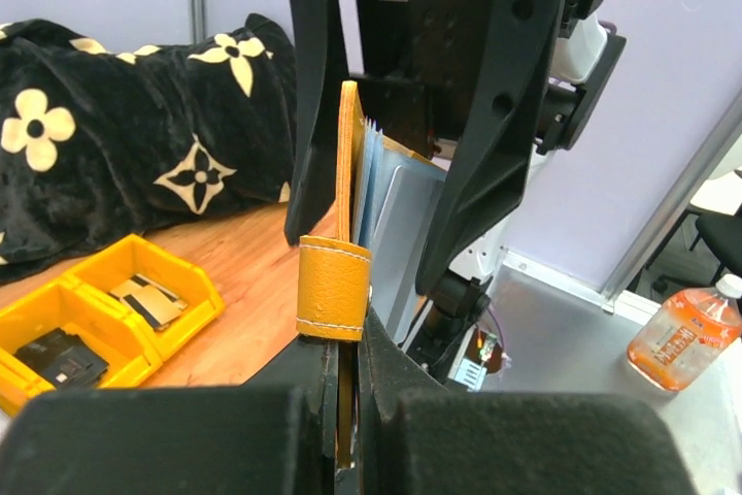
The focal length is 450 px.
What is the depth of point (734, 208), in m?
2.234
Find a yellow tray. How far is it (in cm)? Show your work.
Position in the image: (131, 257)
Edge pixels: (104, 249), (200, 329)
Size in pixels = √((200 − 104)² + (329 − 249)²) = 125 px
Physical size ≈ 18.6 cm
Depth = focal length × physical size / size in pixels = 450 × 18.6 / 125 = 67.0 cm
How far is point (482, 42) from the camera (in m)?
0.182
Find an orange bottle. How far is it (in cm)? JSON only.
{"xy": [693, 329], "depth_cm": 63.3}
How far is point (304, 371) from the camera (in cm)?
8.7
